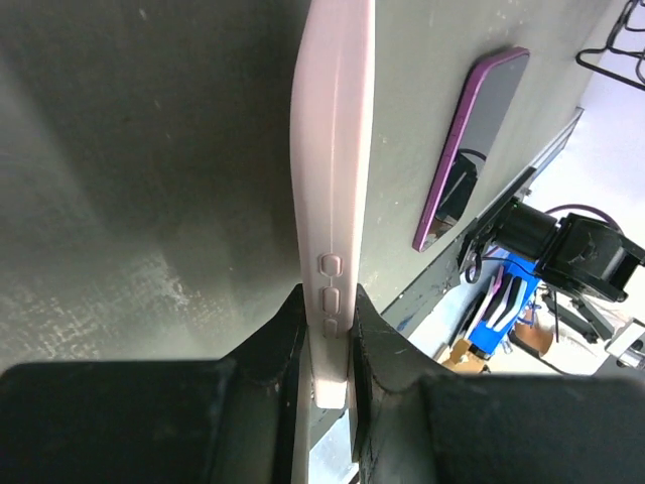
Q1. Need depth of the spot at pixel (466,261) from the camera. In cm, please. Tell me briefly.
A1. Along the camera's viewing axis, the spot at pixel (466,261) is 47.7 centimeters out.

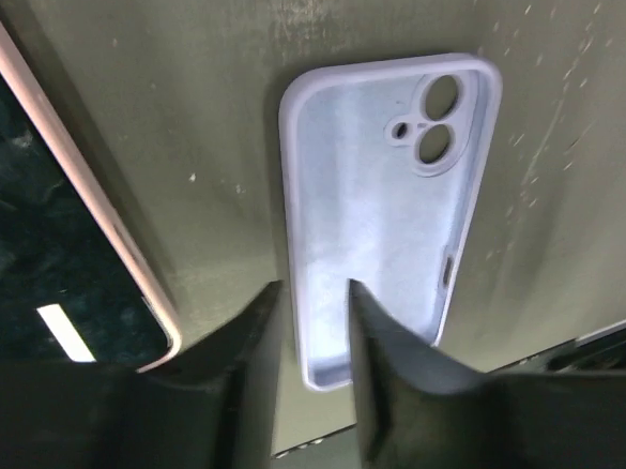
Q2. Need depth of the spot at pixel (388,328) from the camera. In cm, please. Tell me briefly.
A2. Along the camera's viewing axis, the spot at pixel (388,328) is 9.9 centimeters out.

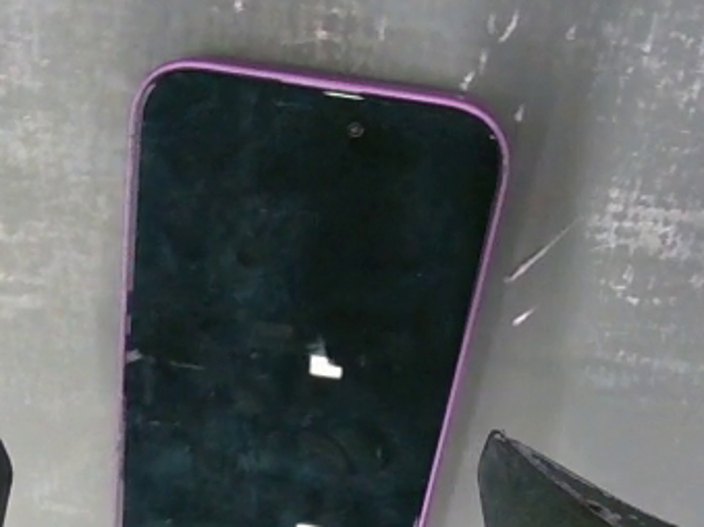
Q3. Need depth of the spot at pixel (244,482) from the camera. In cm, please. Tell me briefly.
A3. Along the camera's viewing axis, the spot at pixel (244,482) is 17.7 centimeters out.

